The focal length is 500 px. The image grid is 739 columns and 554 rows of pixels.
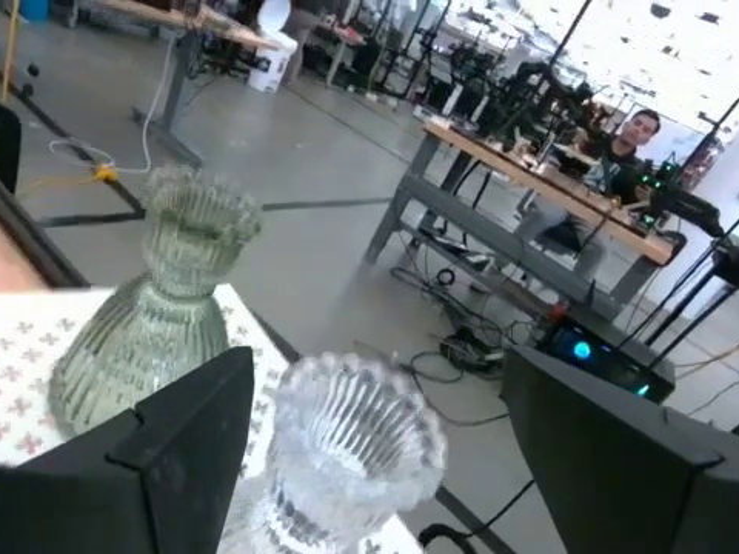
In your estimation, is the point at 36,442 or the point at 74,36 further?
the point at 74,36

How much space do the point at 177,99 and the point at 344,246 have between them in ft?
4.492

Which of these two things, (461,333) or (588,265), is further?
(588,265)

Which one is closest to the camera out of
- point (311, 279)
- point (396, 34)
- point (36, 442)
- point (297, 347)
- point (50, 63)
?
point (36, 442)

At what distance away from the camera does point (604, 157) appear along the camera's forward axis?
8.628 feet

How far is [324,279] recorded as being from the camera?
2462 mm

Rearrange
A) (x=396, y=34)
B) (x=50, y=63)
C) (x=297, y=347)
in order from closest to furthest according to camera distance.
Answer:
1. (x=297, y=347)
2. (x=50, y=63)
3. (x=396, y=34)

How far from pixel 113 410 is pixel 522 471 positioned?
1.944 m

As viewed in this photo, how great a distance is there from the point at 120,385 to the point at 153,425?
0.373 ft

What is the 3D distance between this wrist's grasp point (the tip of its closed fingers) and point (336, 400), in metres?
0.013

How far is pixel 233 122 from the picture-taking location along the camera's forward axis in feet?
12.869

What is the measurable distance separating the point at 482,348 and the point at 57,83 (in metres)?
3.084

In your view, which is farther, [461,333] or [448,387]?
[461,333]

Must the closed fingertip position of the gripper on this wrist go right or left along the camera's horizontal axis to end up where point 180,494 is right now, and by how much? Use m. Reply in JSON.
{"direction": "left", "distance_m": 0.027}

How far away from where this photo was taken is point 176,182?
158 mm

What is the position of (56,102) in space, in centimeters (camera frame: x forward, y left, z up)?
(280.8, 186.8, 104.4)

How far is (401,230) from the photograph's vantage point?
3.126 m

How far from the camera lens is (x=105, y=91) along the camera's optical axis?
3.279 meters

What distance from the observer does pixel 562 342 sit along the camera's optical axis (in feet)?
7.022

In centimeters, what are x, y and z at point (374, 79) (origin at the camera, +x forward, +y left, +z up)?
(562.1, -5.1, 222.0)

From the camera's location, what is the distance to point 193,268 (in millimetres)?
157

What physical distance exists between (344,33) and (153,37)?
6.548 feet

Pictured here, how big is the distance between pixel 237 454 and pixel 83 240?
2.091m

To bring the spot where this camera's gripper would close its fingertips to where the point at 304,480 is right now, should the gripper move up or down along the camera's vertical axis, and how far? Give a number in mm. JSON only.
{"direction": "down", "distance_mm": 24}

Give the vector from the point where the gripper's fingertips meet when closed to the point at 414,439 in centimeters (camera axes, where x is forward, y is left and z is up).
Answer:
(-0.1, -0.8, -1.6)

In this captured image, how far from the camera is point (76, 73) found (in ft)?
11.041

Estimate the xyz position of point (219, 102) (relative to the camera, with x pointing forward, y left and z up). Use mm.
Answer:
(4177, 1290, 1498)
